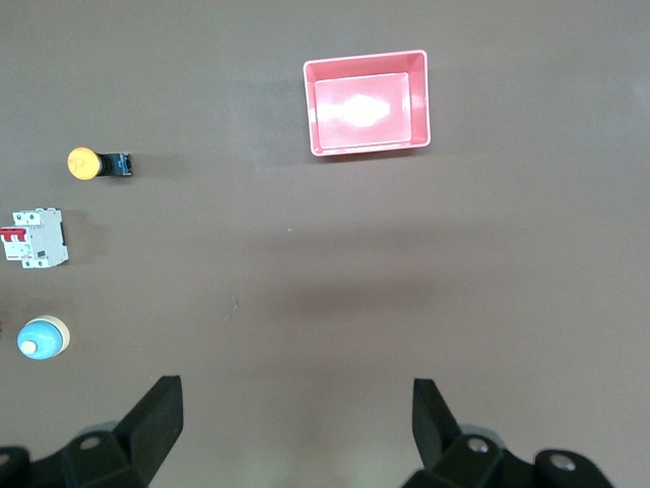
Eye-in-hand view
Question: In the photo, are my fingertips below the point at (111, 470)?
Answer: no

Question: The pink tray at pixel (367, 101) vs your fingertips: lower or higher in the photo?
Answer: higher

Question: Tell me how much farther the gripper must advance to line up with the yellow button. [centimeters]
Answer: 32.7 centimetres

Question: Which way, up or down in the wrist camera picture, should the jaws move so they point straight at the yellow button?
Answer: up

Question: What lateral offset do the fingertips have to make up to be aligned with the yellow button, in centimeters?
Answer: left by 28.0 centimetres

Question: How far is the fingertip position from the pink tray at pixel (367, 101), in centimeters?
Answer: 44.6 centimetres

